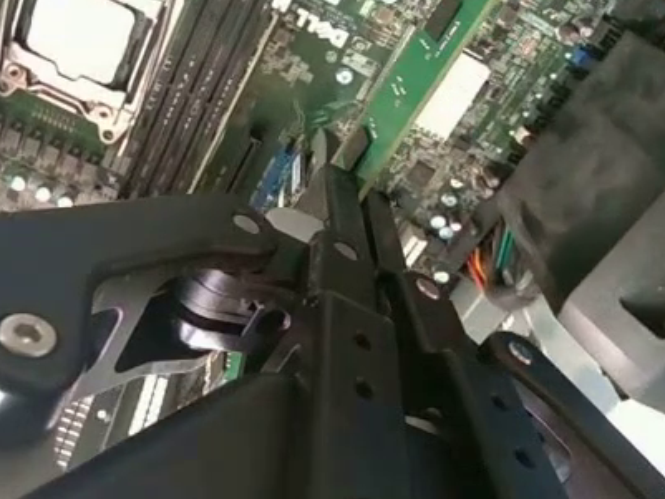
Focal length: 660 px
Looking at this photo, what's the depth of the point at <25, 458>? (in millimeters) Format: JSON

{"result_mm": 72}

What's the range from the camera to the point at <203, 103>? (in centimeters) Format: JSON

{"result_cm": 32.3}

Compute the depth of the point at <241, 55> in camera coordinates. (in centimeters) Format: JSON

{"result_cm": 31.1}

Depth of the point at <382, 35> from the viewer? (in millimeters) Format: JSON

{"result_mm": 311}

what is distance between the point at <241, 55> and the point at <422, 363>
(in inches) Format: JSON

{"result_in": 9.3}

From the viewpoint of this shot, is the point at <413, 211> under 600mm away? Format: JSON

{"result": true}

